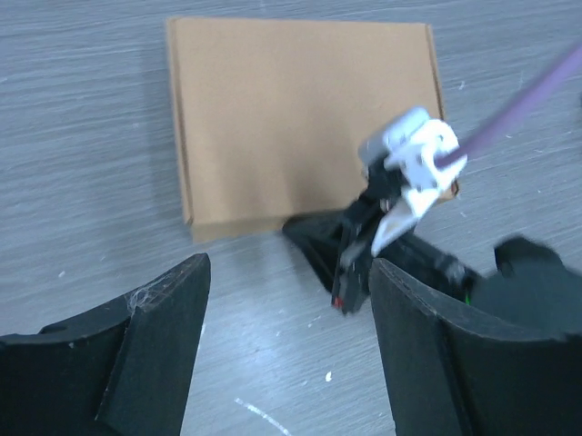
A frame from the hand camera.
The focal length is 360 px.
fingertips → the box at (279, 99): 209 millimetres
